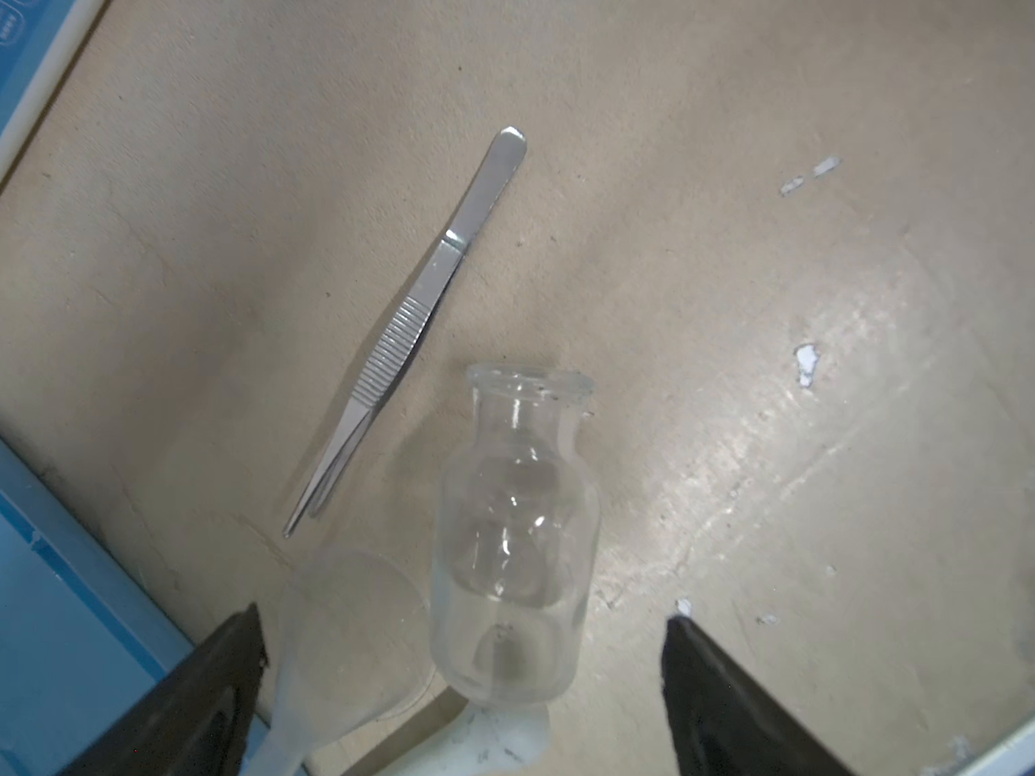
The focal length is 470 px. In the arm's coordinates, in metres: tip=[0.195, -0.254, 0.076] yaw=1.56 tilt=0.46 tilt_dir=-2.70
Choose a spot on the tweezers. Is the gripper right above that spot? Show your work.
Tweezers: pixel (405, 330)
Going straight down, the gripper lands at: (496, 528)
Gap right in the picture ≈ -0.028 m
Gap up in the picture ≈ 0.063 m
Picture right, in the arm's axes = (cos(yaw), sin(yaw)) = (cos(1.56), sin(1.56)) = (0.011, 1.000)
Picture up, in the arm's axes = (-sin(yaw), cos(yaw)) = (-1.000, 0.011)
Move = gap right · picture right + gap up · picture up = -0.028 · (0.011, 1.000) + 0.063 · (-1.000, 0.011) = (-0.063, -0.027) m
New position = tip + move = (0.195, -0.254) + (-0.063, -0.027) = (0.132, -0.281) m
Distance to move = √((-0.063)² + (-0.027)²) = 0.069 m
Lined up (within 0.02 m)? 0.069 ≥ 0.02, so no
